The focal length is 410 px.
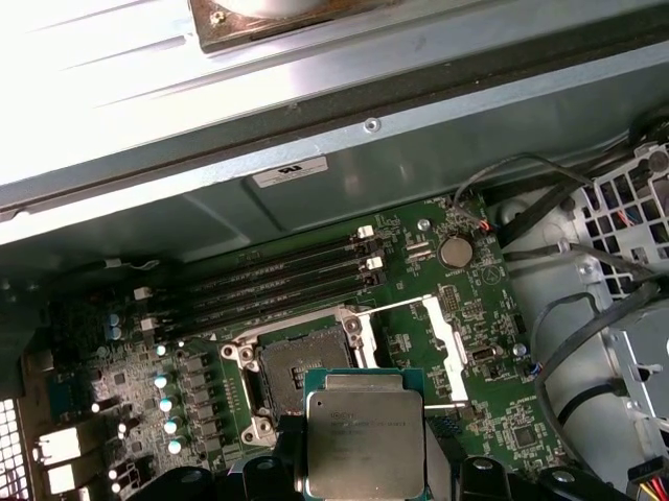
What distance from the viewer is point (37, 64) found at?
1.058 ft

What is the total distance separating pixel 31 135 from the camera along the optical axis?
12.40 inches

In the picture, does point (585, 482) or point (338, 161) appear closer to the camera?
point (585, 482)

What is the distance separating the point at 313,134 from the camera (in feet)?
0.425

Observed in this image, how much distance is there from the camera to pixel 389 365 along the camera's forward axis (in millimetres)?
264

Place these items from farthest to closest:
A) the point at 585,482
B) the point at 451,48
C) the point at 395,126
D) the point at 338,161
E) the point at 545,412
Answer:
the point at 451,48 → the point at 545,412 → the point at 338,161 → the point at 395,126 → the point at 585,482

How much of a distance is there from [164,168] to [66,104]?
0.842ft

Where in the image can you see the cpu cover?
[443, 338]

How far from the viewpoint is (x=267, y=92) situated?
311mm

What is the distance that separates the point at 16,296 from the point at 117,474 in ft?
0.408

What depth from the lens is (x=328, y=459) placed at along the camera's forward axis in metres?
0.143

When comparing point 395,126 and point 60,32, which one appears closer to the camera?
point 395,126

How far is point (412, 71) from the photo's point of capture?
131 millimetres

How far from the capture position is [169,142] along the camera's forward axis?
131 mm

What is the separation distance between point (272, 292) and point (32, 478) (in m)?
0.170

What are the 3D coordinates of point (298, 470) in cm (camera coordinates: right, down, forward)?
(-1.0, 5.9, 11.3)

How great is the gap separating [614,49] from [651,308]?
0.394 ft

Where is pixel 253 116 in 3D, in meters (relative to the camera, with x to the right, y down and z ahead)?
(-0.026, -0.045, 0.131)
